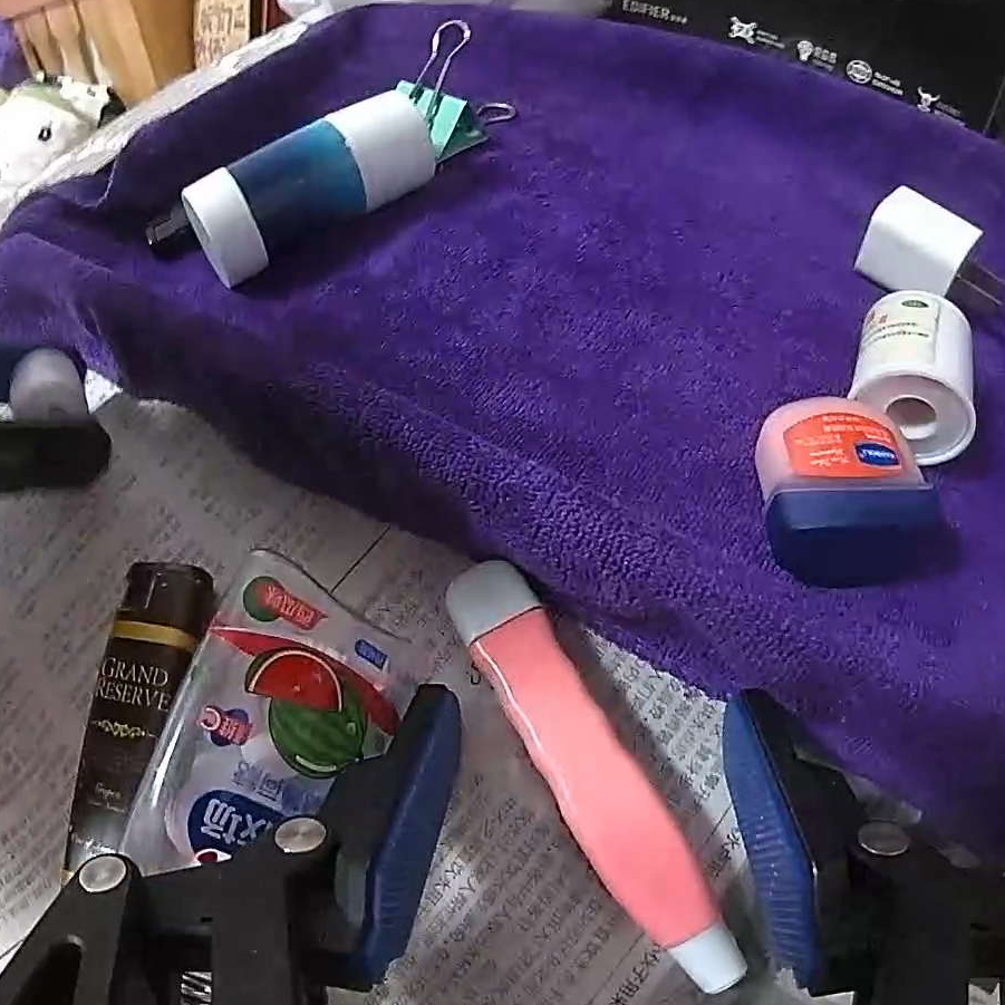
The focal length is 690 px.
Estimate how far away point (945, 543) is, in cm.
13.7
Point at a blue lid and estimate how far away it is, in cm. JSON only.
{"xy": [847, 534], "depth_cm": 11.9}
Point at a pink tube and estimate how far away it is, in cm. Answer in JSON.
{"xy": [611, 807], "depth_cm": 10.5}
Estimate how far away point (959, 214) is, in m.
0.19
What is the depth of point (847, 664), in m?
0.09
